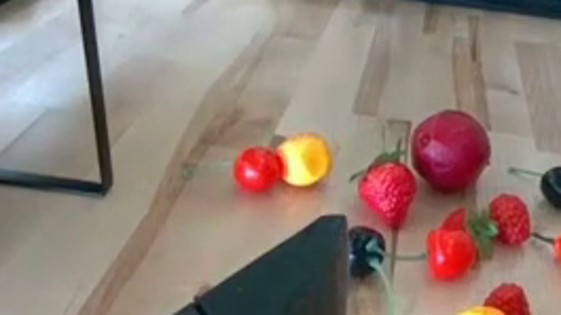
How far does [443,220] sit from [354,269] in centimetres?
7.5

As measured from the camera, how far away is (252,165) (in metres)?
0.403

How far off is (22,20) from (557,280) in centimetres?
46.6

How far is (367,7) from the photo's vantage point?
664mm

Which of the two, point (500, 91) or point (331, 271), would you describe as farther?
point (500, 91)

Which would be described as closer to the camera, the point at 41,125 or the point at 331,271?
the point at 331,271

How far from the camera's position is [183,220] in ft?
1.265

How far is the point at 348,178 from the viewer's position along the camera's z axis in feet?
1.391

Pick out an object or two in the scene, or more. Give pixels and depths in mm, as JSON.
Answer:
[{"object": "fruit", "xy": [451, 146], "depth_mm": 392}]

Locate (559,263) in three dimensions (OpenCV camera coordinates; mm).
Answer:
(151, 58, 354)

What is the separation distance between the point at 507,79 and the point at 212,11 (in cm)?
27.1

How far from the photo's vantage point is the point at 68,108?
0.483 metres

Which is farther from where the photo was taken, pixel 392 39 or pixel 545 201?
pixel 392 39

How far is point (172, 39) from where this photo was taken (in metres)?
0.584

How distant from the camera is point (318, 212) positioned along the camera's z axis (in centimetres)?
39.3

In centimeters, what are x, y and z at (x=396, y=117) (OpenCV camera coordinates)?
(8.4, -2.9, 48.9)

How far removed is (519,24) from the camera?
2.148ft

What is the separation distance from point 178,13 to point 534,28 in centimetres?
34.0
